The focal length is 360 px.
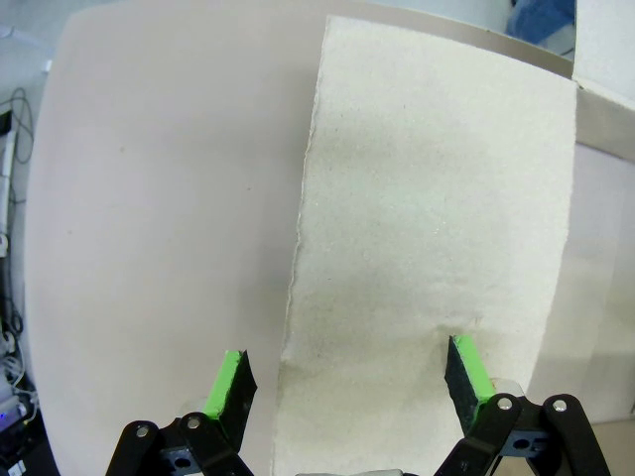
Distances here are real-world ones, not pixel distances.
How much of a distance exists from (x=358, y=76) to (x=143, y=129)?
204mm

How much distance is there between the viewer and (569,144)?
133 mm

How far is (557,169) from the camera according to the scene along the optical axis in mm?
135

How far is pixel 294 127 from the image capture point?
0.820ft

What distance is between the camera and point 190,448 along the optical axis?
0.276ft

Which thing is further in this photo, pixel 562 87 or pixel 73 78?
pixel 73 78

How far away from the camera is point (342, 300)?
0.465 ft

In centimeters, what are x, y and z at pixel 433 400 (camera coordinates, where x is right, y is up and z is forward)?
(5.2, -7.0, 14.6)

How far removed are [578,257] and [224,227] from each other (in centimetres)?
28.1

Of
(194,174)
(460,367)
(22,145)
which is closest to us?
(460,367)

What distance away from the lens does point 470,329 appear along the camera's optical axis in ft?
0.464

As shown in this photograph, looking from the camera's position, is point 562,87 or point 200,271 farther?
point 200,271

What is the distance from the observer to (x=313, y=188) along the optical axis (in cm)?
14.3

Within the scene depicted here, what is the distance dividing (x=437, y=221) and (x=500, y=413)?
0.257ft

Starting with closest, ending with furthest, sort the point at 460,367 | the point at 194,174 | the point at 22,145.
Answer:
the point at 460,367 → the point at 194,174 → the point at 22,145

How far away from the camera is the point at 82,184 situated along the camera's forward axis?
0.892 ft

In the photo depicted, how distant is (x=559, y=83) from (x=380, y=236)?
11.4 cm

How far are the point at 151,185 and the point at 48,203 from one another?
0.420ft

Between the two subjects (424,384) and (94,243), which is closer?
(424,384)

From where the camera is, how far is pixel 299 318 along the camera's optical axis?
14.3 cm

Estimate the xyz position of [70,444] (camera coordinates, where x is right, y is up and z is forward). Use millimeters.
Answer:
(-300, -245, 314)

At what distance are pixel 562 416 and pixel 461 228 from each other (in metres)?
0.084

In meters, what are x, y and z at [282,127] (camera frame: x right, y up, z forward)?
(-0.026, 0.084, 0.251)
